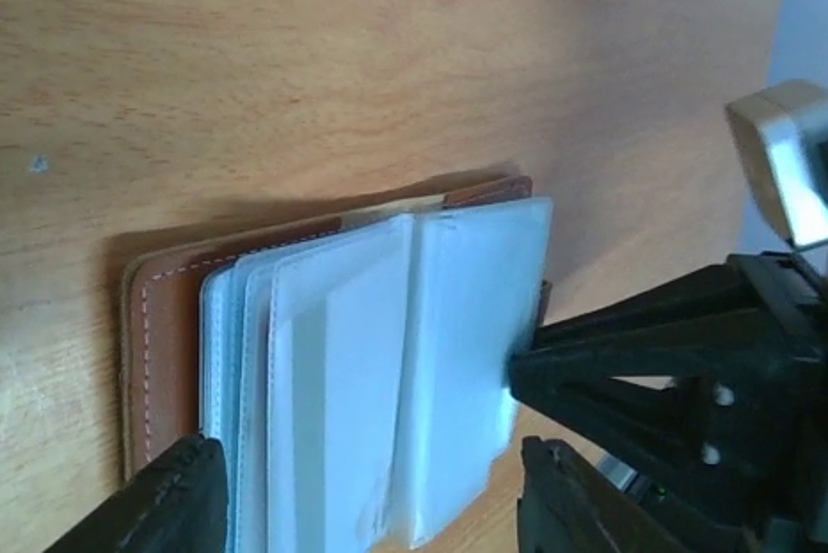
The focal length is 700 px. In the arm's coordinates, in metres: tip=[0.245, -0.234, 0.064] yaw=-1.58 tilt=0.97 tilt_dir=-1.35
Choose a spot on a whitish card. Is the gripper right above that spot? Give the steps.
Whitish card: pixel (338, 395)
Going straight down, the gripper lands at: (142, 374)
Gap right in the picture ~ 0.045 m
Gap up in the picture ~ -0.021 m
Picture right, in the arm's axes = (cos(yaw), sin(yaw)) = (cos(-1.58), sin(-1.58)) = (-0.009, -1.000)
Picture up, in the arm's axes = (-sin(yaw), cos(yaw)) = (1.000, -0.009)
Move = gap right * picture right + gap up * picture up = 0.045 * (-0.009, -1.000) + (-0.021) * (1.000, -0.009) = (-0.021, -0.045) m
Goal = tip + move = (0.245, -0.234) + (-0.021, -0.045) = (0.224, -0.279) m
Distance to move = sqrt((-0.021)**2 + (-0.045)**2) = 0.050 m
Lined up (within 0.02 m)? 0.050 >= 0.02, so no
